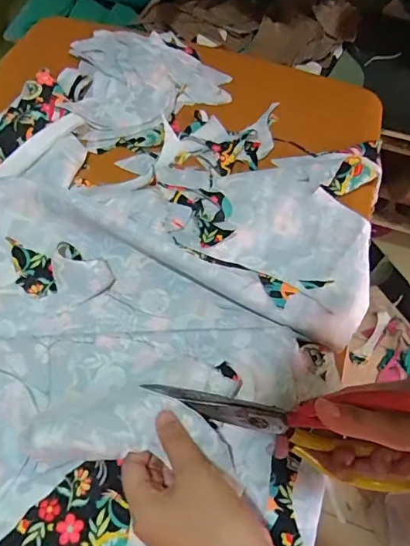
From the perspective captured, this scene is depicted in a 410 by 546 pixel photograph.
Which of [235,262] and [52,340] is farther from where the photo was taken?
[235,262]

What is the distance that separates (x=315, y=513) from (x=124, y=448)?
150 millimetres

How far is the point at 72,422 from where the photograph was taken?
0.337 meters

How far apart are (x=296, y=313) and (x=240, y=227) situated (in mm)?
103

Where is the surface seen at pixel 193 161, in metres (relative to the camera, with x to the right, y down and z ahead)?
(-0.013, -0.124, 0.501)

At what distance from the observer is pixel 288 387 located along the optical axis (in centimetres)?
38.5

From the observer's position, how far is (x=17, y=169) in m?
0.479

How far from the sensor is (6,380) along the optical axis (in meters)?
0.391

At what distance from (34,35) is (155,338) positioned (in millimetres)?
468

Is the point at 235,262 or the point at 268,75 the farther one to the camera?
the point at 268,75

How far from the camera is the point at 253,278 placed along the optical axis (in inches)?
16.72

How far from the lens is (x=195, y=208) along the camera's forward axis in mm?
464

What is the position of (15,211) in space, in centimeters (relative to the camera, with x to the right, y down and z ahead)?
(-18.0, -6.0, 44.2)

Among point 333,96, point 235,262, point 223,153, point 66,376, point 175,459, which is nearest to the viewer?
point 175,459

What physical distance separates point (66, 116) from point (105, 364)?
276mm

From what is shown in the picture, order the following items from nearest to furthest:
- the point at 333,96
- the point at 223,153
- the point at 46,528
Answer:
1. the point at 46,528
2. the point at 223,153
3. the point at 333,96

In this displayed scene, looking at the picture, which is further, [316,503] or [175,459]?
[316,503]

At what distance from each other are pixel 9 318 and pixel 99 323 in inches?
3.22

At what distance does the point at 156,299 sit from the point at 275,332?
0.113 meters

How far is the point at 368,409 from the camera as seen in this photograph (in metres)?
0.285

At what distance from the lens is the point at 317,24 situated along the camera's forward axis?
685mm

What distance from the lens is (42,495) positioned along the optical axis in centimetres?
35.6

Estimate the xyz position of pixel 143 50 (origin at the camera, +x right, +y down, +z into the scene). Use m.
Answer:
(-0.074, -0.271, 0.548)
